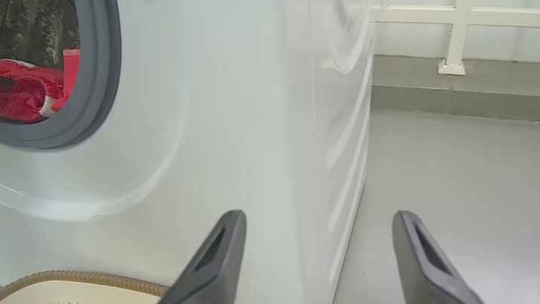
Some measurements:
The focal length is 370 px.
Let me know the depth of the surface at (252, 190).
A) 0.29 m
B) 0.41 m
A
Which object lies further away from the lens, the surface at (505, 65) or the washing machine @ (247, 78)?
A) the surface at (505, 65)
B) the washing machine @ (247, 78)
A
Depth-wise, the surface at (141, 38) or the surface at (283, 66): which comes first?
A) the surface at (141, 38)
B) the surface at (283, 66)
B
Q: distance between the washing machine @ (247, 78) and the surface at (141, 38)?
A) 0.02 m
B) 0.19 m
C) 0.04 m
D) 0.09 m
D
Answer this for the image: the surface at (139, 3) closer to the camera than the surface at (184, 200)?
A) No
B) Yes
B
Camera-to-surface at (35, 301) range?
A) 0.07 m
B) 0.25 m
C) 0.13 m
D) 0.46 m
D
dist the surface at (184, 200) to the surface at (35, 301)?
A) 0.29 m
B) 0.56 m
A
